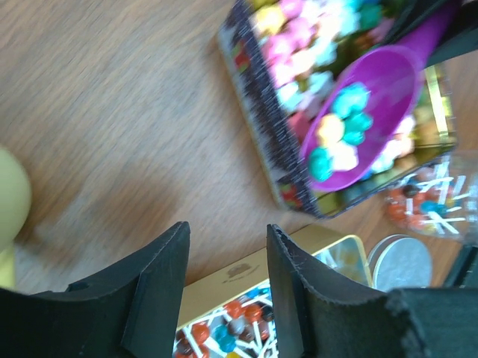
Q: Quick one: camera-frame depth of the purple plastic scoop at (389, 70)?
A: about 22.4 cm
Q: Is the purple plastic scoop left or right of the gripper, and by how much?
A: 12.2 cm right
